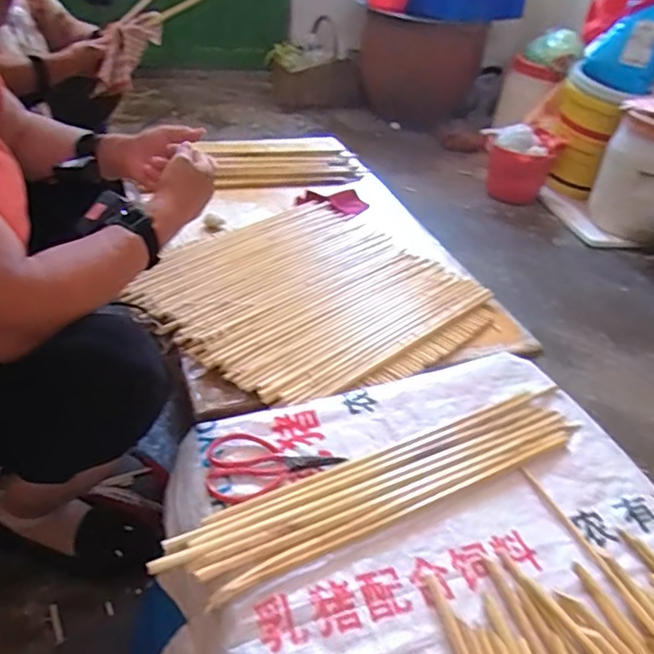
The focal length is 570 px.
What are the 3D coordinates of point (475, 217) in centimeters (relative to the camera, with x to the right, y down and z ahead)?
(44.8, -33.0, 171.9)

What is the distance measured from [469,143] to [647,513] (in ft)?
5.414

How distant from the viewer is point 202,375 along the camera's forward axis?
2.518 feet

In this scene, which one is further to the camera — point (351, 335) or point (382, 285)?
point (382, 285)

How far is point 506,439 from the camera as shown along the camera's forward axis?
0.638 metres

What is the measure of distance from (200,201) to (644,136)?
1.271 m

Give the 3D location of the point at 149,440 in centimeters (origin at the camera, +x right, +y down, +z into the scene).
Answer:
(-29.8, 19.1, 95.6)

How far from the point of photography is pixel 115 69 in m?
1.209

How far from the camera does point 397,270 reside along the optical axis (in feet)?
3.215

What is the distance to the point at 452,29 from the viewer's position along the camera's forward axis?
1.898m

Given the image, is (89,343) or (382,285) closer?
(89,343)

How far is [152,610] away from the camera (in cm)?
76.0

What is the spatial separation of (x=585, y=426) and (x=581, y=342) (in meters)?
0.658

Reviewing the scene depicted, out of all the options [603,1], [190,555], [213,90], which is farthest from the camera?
[213,90]

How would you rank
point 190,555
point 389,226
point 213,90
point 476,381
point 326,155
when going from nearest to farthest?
point 190,555 < point 476,381 < point 389,226 < point 326,155 < point 213,90

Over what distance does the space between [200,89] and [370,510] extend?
2227 millimetres

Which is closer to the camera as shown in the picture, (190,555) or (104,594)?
(190,555)

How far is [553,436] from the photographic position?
2.124ft

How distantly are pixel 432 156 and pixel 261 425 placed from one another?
161.2 cm

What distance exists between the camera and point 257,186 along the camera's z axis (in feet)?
4.031

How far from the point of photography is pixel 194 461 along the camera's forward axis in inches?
23.19

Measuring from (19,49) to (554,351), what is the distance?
4.368ft

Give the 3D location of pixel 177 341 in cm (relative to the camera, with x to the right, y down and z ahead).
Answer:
(-20.5, 1.9, 78.3)
